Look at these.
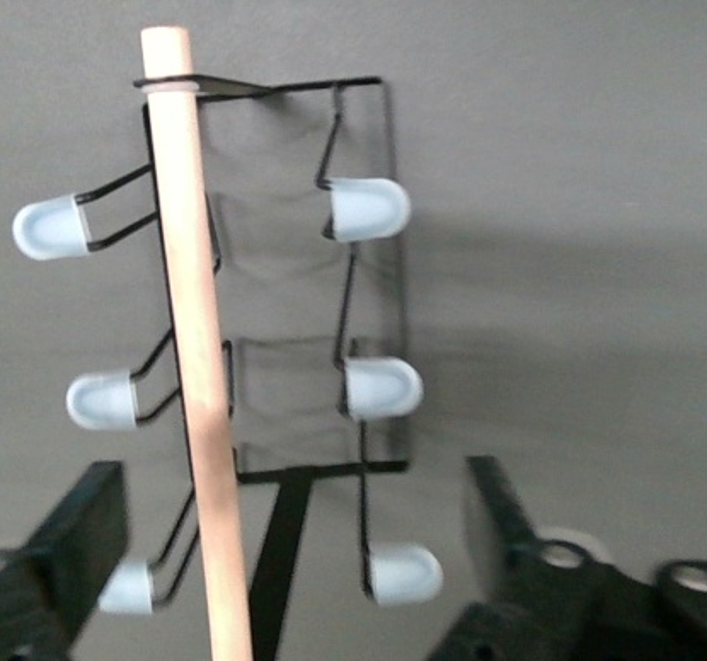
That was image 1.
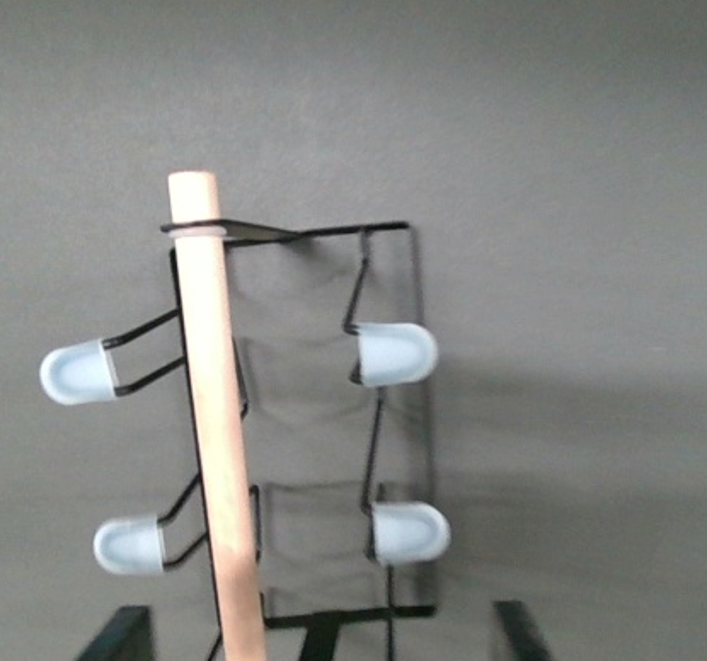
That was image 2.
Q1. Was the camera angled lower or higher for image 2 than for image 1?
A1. higher

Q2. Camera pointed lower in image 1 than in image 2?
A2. yes

